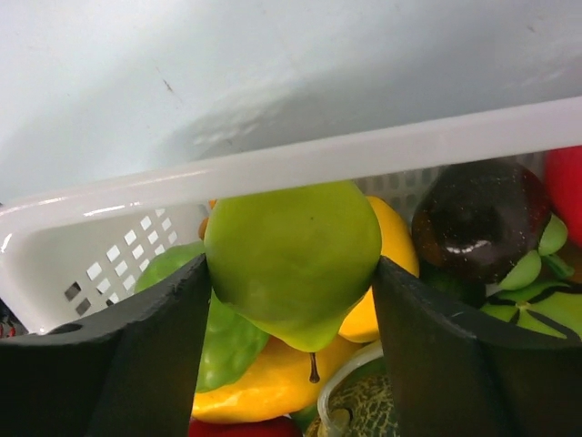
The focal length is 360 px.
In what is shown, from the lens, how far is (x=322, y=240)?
117 mm

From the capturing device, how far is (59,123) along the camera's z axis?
216mm

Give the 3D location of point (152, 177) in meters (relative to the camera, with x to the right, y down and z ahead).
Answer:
(-0.045, -0.014, 0.112)

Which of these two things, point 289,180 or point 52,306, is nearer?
point 289,180

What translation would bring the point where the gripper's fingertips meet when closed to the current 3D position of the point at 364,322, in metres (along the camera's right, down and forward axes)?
(0.038, 0.038, 0.040)

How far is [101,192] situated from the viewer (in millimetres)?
115

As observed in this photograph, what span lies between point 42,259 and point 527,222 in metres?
0.210

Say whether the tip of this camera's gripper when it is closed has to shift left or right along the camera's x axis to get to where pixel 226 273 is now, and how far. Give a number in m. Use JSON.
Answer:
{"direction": "left", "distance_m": 0.022}

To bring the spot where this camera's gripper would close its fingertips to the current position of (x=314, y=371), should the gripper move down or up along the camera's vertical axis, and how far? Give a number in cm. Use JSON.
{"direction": "down", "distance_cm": 6.5}

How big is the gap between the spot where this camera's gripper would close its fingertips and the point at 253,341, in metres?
0.053

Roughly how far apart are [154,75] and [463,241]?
0.184m

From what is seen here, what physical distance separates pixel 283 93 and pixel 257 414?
0.605ft

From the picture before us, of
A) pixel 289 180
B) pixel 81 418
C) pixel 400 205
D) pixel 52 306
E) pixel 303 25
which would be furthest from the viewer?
pixel 400 205

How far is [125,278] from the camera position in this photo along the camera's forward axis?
0.626 feet

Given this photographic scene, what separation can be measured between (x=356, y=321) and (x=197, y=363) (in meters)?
0.094

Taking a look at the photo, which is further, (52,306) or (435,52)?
(435,52)

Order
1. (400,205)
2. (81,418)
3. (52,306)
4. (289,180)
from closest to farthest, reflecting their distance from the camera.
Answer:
(81,418) → (289,180) → (52,306) → (400,205)

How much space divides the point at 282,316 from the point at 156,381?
47 millimetres

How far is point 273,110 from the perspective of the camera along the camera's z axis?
0.202m

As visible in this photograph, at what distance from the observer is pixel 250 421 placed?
214 mm

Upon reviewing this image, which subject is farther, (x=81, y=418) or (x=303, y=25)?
(x=303, y=25)

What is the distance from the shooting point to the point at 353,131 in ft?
0.671

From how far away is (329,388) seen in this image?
188 millimetres

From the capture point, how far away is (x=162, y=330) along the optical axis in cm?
9.1

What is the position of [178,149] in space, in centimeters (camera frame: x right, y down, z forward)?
(-7.2, -4.4, 21.9)

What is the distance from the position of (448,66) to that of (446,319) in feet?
0.496

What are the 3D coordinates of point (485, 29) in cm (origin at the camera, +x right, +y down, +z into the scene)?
(9.3, -9.4, 17.3)
